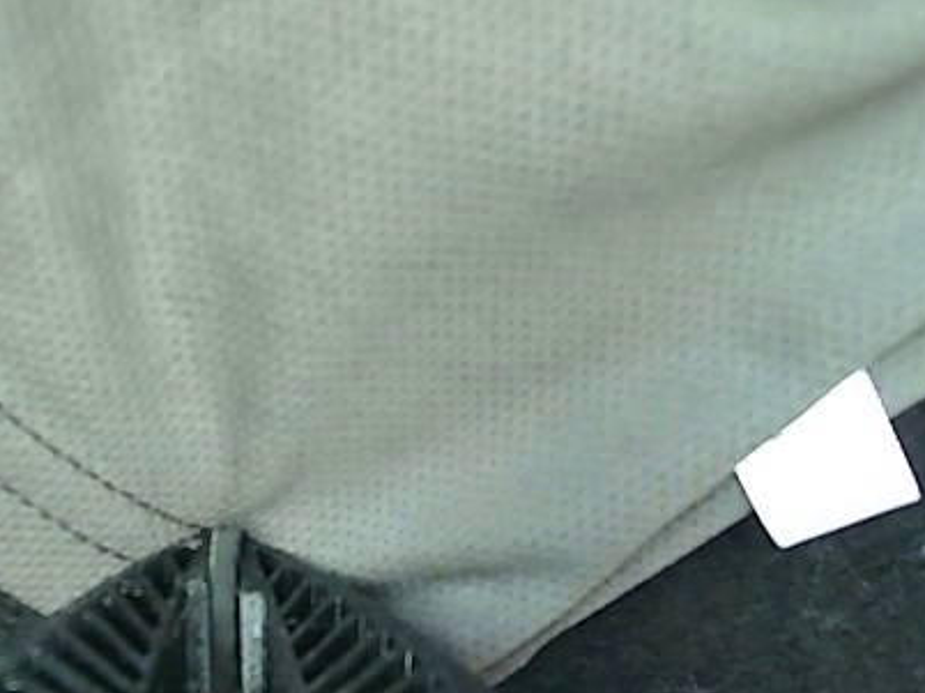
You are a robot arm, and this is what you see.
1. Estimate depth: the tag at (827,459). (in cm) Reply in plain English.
From where the picture was taken, the tag at (827,459) is about 14.5 centimeters away.
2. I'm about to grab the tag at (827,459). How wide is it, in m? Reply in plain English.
Edge to edge, the tag at (827,459) spans 0.021 meters.
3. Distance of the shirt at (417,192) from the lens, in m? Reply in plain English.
The z-distance from the camera to the shirt at (417,192) is 0.134 meters.
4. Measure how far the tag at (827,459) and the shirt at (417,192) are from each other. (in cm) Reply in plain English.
Taking depth into account, the tag at (827,459) and the shirt at (417,192) are 6.8 centimeters apart.
